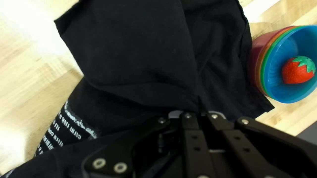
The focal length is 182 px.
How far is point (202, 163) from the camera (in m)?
0.075
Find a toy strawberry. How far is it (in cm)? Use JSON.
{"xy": [295, 71], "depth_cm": 31.1}
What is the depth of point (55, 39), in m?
0.244
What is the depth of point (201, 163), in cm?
7.6
